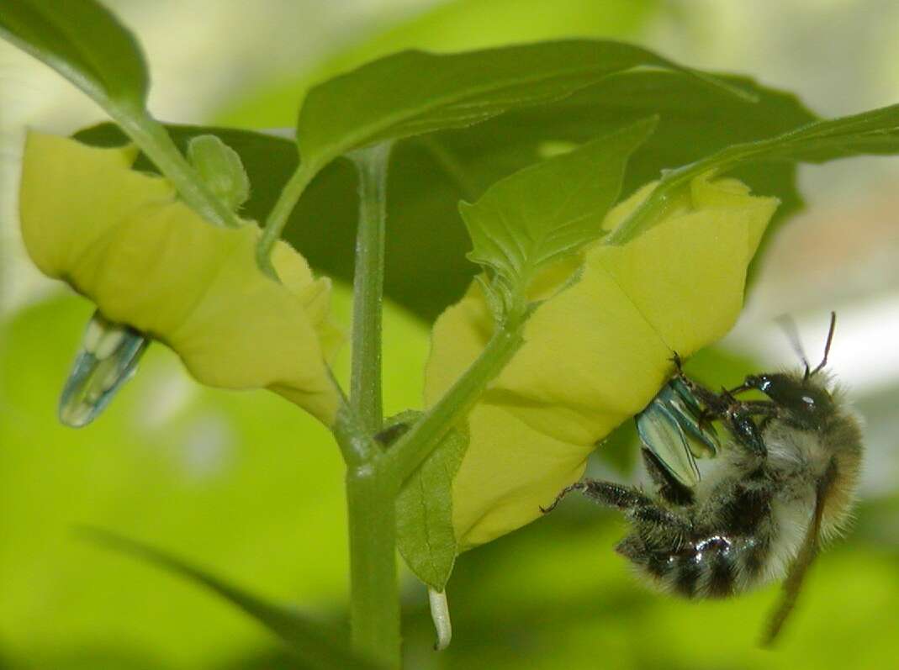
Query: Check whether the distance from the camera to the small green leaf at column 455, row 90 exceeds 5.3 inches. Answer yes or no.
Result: No
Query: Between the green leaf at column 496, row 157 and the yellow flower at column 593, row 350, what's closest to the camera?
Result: The yellow flower
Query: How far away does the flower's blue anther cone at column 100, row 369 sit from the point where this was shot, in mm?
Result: Roughly 94 millimeters
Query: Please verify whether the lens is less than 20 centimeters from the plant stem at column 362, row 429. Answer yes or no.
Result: Yes
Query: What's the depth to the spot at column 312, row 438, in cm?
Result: Roughly 15.4 centimeters
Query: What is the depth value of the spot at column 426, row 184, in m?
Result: Roughly 0.121 meters
